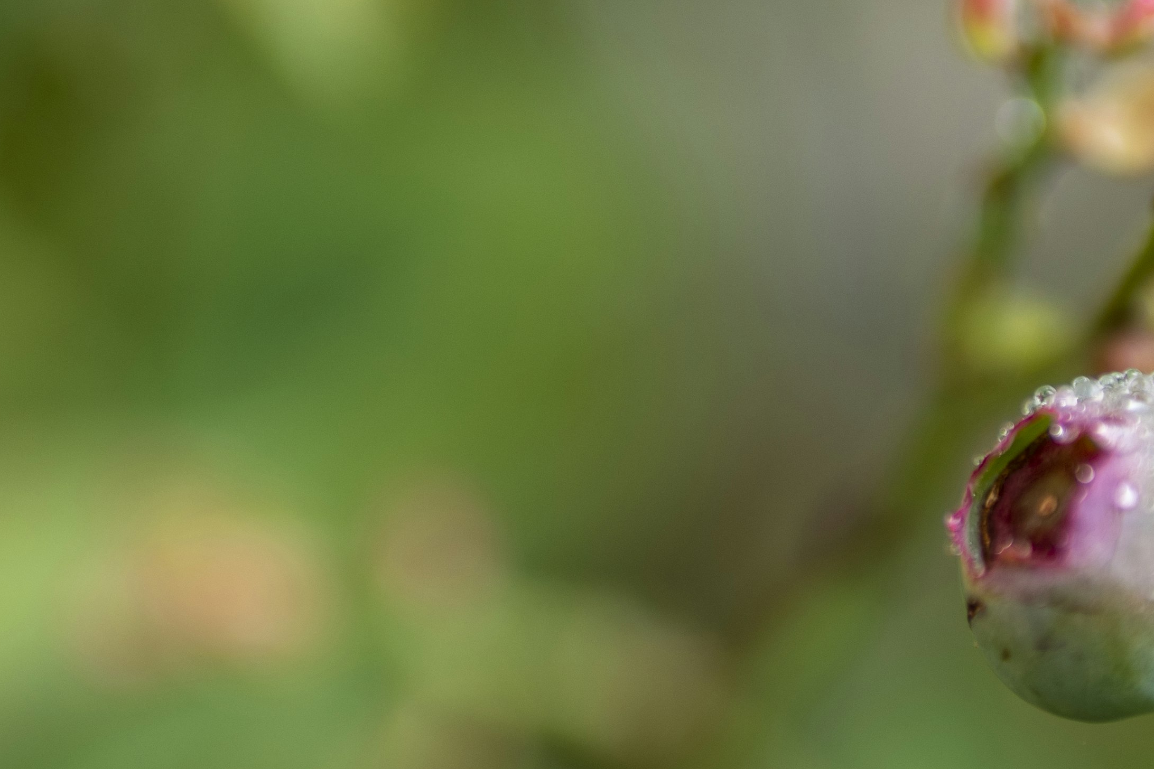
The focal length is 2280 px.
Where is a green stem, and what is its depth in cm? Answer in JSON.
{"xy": [1001, 210], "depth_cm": 8.9}
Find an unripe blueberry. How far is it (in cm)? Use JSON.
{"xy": [1120, 545], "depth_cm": 6.3}
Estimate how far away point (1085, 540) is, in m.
0.063
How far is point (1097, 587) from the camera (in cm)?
6.3
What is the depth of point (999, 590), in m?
0.064
